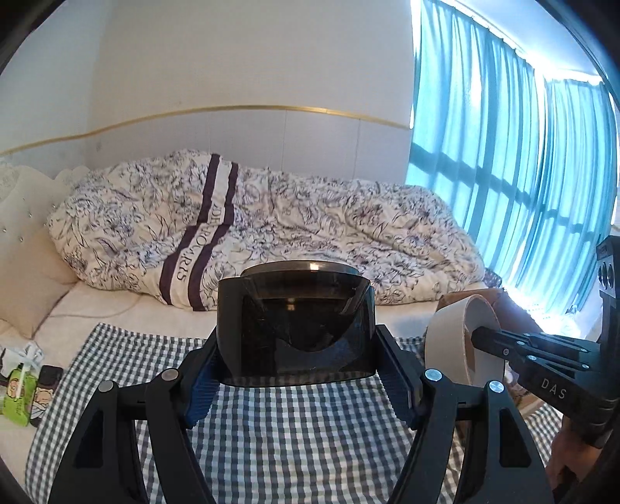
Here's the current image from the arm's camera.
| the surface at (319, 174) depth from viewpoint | 1215 mm. |
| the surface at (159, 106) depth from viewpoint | 943 mm. |
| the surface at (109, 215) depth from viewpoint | 593 mm. |
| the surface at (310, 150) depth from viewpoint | 1154 mm. |
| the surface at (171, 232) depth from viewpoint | 701 mm. |
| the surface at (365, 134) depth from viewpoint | 1130 mm. |
